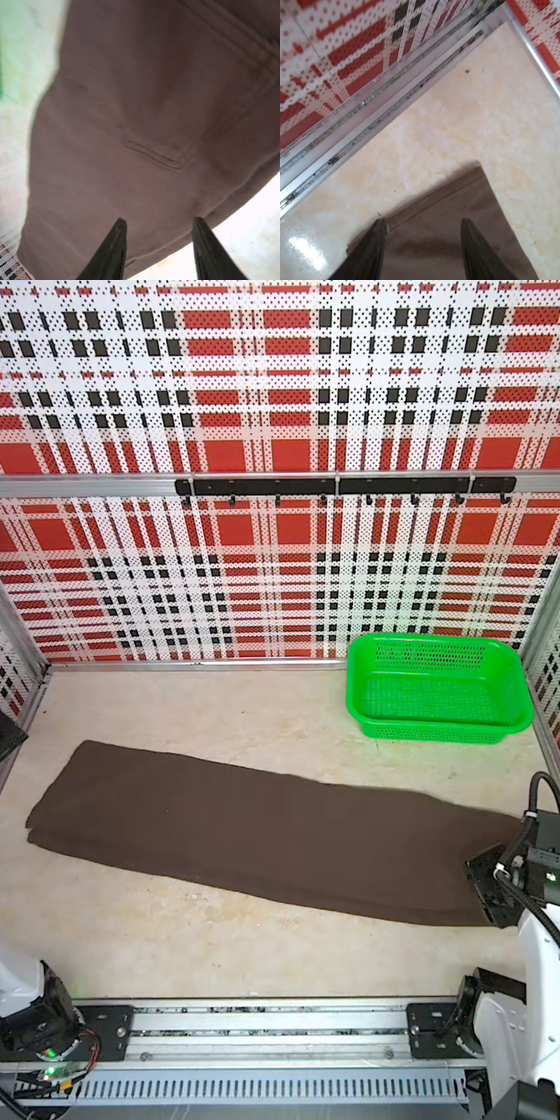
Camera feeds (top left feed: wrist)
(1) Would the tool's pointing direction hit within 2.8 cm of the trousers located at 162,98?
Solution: no
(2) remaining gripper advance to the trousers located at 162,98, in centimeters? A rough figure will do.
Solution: 7 cm
